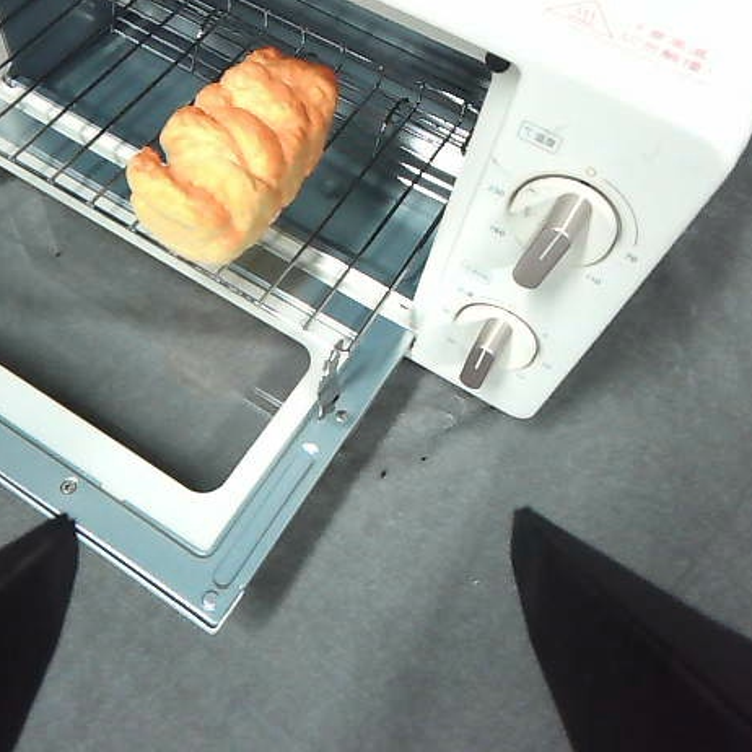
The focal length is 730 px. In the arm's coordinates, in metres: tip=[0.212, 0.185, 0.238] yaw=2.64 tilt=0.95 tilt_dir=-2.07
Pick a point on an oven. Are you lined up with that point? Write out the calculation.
Oven: pixel (648, 85)
Going straight down, the gripper lands at: (291, 721)
Offset right in the image ≈ 0.096 m
Offset up in the image ≈ 0.133 m
Image right, in the arm's axes = (cos(yaw), sin(yaw)) = (cos(2.64), sin(2.64)) = (-0.877, 0.481)
Image up, in the arm's axes = (-sin(yaw), cos(yaw)) = (-0.481, -0.877)
Move = offset right × image right + offset up × image up = 0.096 × (-0.877, 0.481) + 0.133 × (-0.481, -0.877) = (-0.148, -0.070) m
Target = tip + move = (0.212, 0.185) + (-0.148, -0.070) = (0.064, 0.115) m
Length of the move = √((-0.148)² + (-0.070)²) = 0.164 m
Lined up (within 0.02 m)? 0.164 ≥ 0.02, so no
